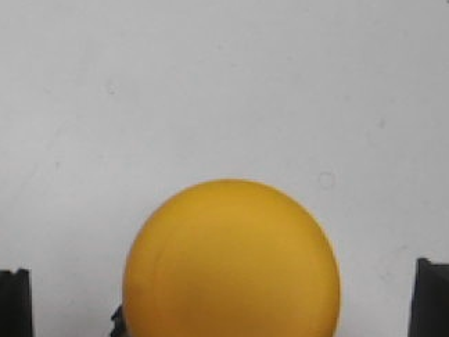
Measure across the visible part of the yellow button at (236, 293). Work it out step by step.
Physical size ≈ 3.8 cm
Edge pixels: (124, 293), (338, 293)
Size in the image = 338 − 124 = 214 px
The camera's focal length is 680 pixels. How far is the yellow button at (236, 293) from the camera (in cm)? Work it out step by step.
Distance from the camera = focal length × physical size / size in the image = 680 × 3.8 / 214 = 12.1 cm
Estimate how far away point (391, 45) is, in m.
0.22
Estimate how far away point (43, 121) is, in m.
0.20
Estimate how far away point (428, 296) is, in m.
0.11
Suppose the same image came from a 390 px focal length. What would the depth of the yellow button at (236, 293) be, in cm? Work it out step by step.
Distance from the camera = focal length × physical size / size in the image = 390 × 3.8 / 214 = 6.9 cm
